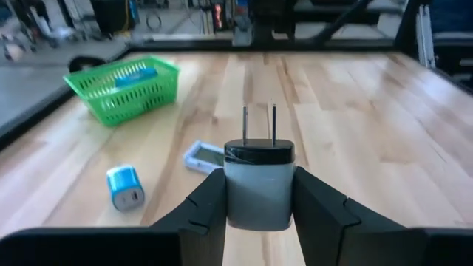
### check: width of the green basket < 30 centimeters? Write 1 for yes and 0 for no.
1

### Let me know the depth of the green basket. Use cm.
34.7 centimeters.

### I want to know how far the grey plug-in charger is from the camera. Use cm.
8.7 centimeters.

